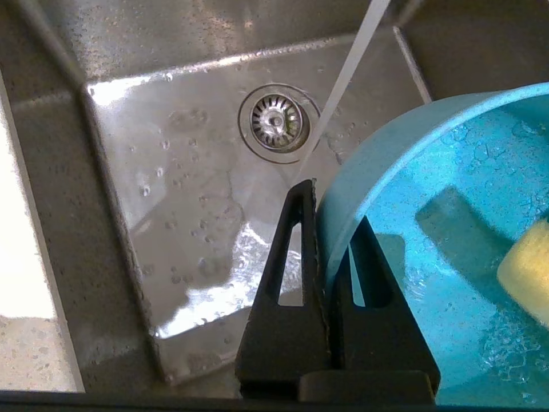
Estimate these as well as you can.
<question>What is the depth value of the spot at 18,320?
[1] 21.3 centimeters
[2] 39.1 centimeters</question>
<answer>1</answer>
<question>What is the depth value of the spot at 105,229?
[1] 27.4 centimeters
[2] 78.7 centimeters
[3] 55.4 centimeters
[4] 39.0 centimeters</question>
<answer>4</answer>
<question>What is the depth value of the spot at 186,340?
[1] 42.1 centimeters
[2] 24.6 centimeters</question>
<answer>1</answer>
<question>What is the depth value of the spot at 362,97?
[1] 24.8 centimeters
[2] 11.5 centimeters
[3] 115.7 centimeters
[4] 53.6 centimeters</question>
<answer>4</answer>
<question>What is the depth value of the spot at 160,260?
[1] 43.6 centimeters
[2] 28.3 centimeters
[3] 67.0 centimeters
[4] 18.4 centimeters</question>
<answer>1</answer>
